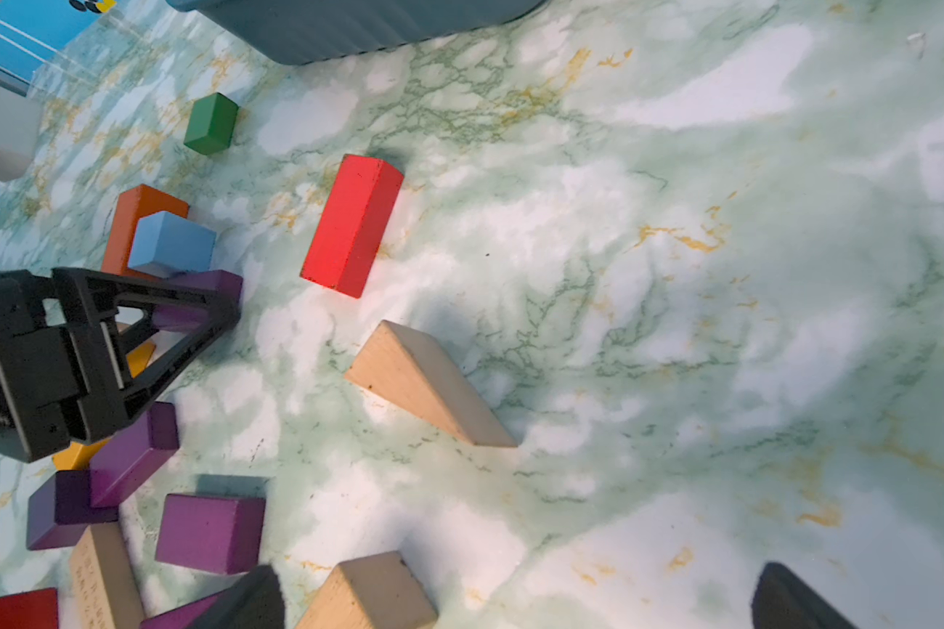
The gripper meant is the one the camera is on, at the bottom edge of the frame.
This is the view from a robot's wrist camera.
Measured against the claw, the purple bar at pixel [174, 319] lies left.
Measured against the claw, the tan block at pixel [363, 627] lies left.
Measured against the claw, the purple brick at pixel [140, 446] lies left.
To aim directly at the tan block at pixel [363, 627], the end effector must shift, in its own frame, down.
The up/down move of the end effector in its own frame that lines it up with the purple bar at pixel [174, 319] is 3 cm down.
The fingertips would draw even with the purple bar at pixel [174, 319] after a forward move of 17 cm.
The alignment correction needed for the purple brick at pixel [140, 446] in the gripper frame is 20 cm to the left and 9 cm down.
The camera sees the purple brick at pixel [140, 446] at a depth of 26 cm.
